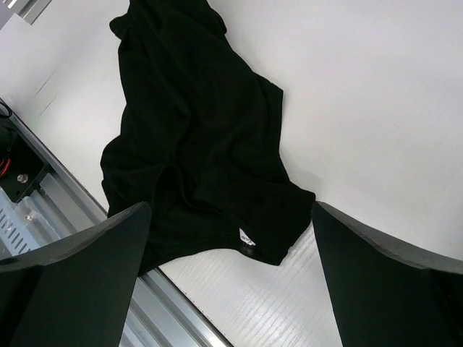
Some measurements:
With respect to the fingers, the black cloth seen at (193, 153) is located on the left.
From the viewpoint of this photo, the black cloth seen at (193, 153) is 31.6 centimeters away.
